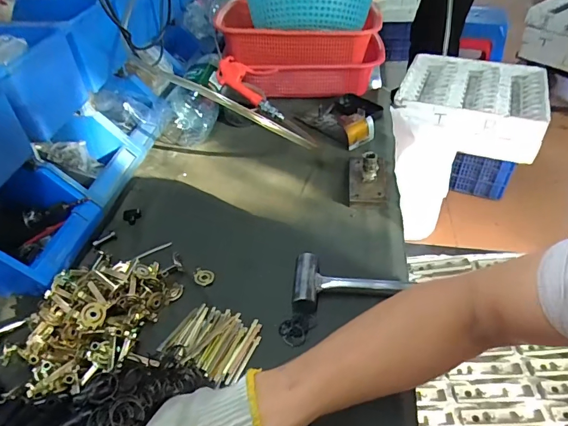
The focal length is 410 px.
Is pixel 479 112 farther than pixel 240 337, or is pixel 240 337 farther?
pixel 479 112

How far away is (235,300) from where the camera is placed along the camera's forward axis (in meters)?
0.535

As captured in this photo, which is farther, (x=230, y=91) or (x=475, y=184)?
(x=475, y=184)

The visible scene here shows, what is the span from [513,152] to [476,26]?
0.891 meters

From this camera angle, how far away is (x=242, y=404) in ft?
1.054

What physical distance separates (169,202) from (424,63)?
5.394ft

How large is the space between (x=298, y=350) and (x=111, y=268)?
0.867 ft

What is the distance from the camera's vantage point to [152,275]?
547 mm

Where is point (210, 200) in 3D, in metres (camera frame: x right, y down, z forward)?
(-0.125, -0.021, 0.701)

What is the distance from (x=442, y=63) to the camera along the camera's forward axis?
1925 millimetres

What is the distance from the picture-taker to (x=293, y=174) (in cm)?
74.5

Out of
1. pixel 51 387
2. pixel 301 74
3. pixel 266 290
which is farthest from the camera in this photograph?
pixel 301 74

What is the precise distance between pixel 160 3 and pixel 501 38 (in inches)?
79.64

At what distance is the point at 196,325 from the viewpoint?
1.674 ft

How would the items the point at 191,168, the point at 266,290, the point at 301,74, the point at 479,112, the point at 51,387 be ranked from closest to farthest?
the point at 51,387
the point at 266,290
the point at 191,168
the point at 301,74
the point at 479,112

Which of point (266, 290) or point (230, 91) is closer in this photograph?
point (266, 290)

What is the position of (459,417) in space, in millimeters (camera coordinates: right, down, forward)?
(336, 391, 791)

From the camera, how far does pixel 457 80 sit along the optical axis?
6.051 feet

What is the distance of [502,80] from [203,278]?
173.2cm

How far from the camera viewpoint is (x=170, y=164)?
790 millimetres

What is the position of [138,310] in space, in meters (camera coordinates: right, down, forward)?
(-0.181, 0.121, 0.512)

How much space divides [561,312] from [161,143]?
737 mm

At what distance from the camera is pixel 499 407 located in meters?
0.800
